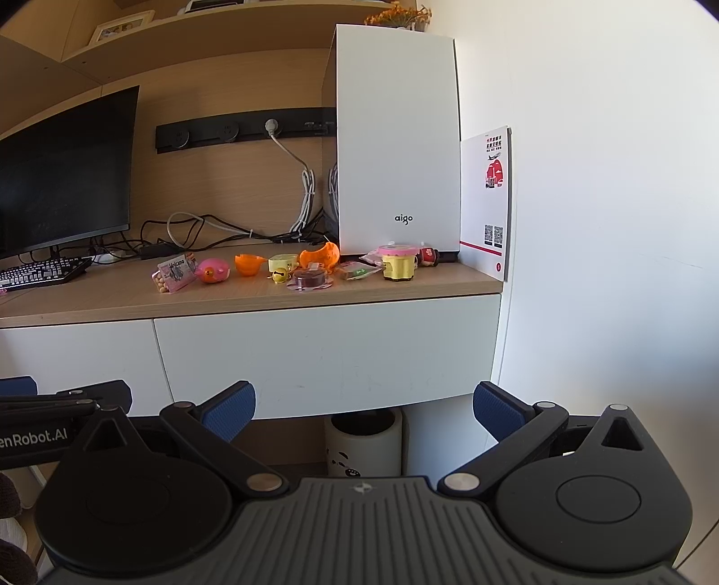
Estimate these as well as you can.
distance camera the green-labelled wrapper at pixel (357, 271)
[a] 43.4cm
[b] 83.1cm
[a] 43.4cm
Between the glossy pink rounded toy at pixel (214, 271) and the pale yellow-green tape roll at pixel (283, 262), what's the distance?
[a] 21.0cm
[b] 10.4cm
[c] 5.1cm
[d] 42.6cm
[b] 10.4cm
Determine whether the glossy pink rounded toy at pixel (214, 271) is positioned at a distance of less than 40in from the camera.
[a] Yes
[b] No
[a] Yes
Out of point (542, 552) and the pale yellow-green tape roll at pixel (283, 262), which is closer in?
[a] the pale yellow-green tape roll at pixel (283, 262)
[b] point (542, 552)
[b] point (542, 552)
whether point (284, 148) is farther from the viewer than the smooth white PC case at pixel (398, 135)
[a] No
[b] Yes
[b] Yes
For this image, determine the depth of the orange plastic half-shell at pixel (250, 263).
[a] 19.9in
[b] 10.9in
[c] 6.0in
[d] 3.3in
[a] 19.9in
